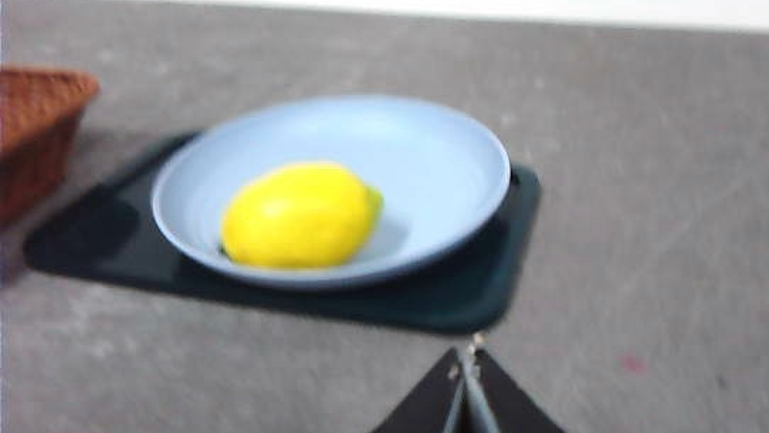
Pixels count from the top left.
Query: Which object has the greater depth, the black tray or the plate?
Result: plate
Query: how wide would u say the lemon is
(in meters) Number only.
Result: 0.074
Query: what depth is the lemon at
(in meters) Number only.
Result: 0.297
